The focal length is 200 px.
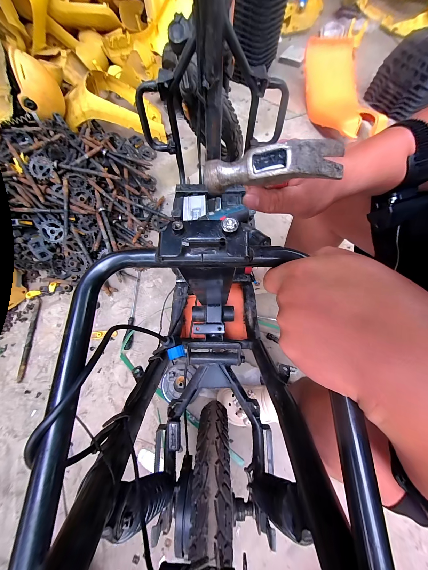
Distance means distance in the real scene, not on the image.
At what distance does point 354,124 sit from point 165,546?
176.1 cm

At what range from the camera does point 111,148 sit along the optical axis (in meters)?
0.865

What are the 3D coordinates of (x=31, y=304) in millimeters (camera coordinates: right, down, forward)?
(-709, 78, 785)

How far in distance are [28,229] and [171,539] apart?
3.669 ft

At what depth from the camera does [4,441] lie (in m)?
0.637

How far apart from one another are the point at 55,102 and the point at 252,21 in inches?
41.95

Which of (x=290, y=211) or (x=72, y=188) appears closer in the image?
(x=290, y=211)

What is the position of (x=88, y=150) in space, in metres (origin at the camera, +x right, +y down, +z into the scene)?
(-0.517, -0.556, 0.833)

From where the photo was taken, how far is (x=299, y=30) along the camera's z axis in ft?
5.428

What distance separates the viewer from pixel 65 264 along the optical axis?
0.770 metres

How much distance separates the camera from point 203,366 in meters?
0.450

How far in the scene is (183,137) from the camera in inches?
44.26

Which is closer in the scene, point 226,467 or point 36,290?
point 226,467

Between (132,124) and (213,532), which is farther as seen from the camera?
(132,124)

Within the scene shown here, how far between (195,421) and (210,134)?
32.17 inches

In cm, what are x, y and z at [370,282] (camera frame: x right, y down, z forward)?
(9.0, -0.1, 11.7)

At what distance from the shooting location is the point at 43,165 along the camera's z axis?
762mm

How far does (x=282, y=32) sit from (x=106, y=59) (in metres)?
1.373

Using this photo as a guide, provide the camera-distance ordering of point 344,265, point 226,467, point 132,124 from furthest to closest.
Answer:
point 132,124 > point 226,467 > point 344,265

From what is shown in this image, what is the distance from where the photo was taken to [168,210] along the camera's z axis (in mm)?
938

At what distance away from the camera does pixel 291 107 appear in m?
1.380

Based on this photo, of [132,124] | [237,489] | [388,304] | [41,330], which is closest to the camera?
[388,304]

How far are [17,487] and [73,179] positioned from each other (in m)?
1.035
